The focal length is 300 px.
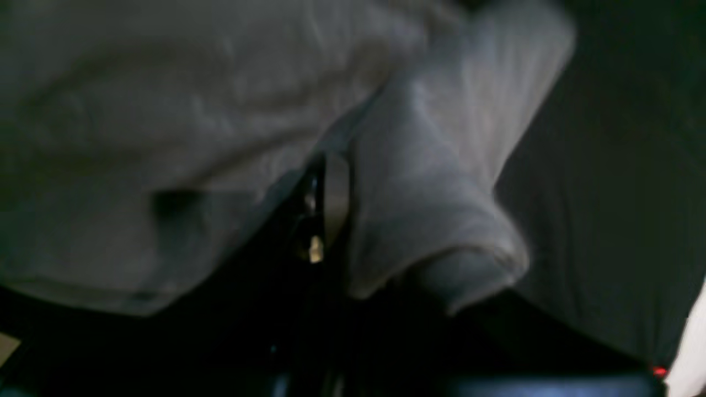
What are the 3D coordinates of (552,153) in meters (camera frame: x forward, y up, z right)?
(0.216, 0.032, 0.143)

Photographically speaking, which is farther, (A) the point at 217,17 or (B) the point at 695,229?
(B) the point at 695,229

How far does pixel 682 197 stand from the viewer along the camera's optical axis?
0.268m

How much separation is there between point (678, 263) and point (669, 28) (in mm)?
220

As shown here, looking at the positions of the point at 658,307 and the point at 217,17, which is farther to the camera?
the point at 658,307

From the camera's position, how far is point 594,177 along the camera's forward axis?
232 mm

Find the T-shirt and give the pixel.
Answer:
(430,182)

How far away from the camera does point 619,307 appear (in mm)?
280

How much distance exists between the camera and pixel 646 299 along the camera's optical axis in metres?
0.288

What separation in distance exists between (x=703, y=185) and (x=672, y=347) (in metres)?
0.184

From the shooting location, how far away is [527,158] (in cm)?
20.7

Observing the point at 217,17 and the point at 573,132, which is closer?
the point at 217,17

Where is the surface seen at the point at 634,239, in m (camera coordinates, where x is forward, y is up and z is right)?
(0.262, -0.035, 0.247)

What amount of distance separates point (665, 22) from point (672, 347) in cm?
33.3

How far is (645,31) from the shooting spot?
210 millimetres

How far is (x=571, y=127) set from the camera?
214 millimetres

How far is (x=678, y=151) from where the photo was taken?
0.252 m

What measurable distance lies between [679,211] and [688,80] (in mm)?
116
